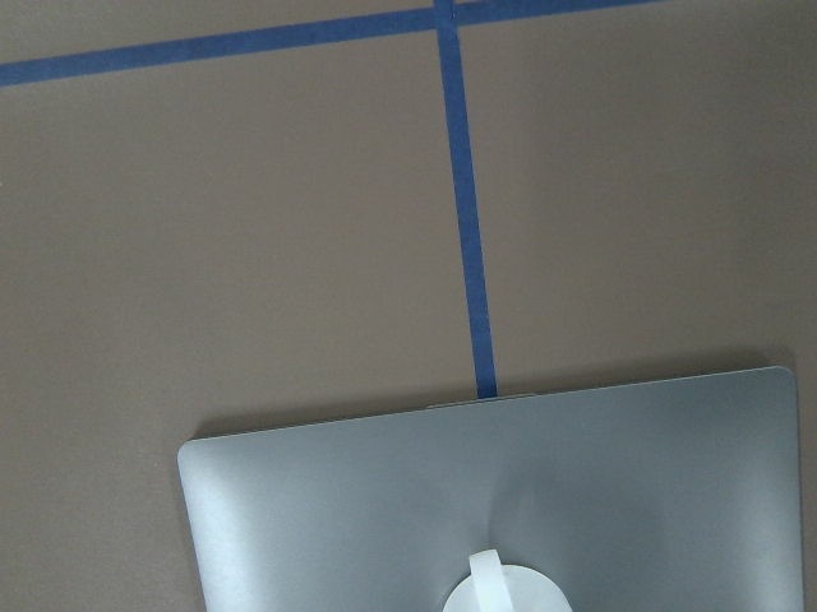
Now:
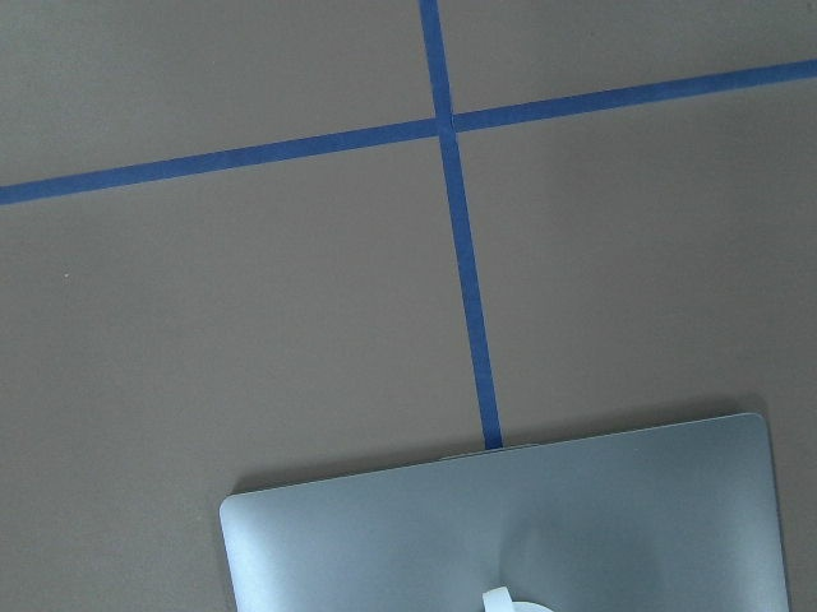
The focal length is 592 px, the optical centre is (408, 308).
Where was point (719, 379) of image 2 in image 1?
[745, 327]
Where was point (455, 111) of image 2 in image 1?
[457, 1]
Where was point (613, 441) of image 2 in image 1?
[622, 393]
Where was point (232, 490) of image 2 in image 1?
[193, 434]
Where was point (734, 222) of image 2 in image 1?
[778, 146]
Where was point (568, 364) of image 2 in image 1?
[576, 305]
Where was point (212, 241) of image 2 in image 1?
[168, 149]
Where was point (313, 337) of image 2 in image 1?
[285, 265]
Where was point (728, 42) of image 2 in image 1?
out of view
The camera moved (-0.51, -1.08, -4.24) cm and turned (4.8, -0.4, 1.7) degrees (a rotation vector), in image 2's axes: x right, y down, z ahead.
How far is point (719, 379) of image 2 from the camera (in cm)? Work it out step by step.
Match in image 1: (745, 327)
Lens distortion: small
Without the rotation = (745, 327) rotated by (-4.8, 0.4, -1.7) degrees = (754, 367)
Shift in x = 754 − 719 = 35 px
Pixels from centre = 754 − 408 = 346 px
Depth = (focal length × move right − pixels from centre × move ahead) / shift = (592 × (-0.51) − 346 × (-4.24)) / 35 = (-301.92 − (-1467.04)) / 35 = 1165.12 / 35 = 33.3 cm
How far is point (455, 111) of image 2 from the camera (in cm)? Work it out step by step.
Match in image 1: (457, 1)
Lens distortion: small
Without the rotation = (457, 1) rotated by (-4.8, 0.4, -1.7) degrees = (451, 60)
Shift in y = 60 − 111 = -51 px
Pixels from centre = 60 − 308 = -248 px
Depth = (focal length × move down − pixels from centre × move ahead) / shift = (592 × (-1.08) − (-248) × (-4.24)) / (-51) = (-639.36 − 1051.52) / (-51) = -1690.88 / (-51) = 33.2 cm
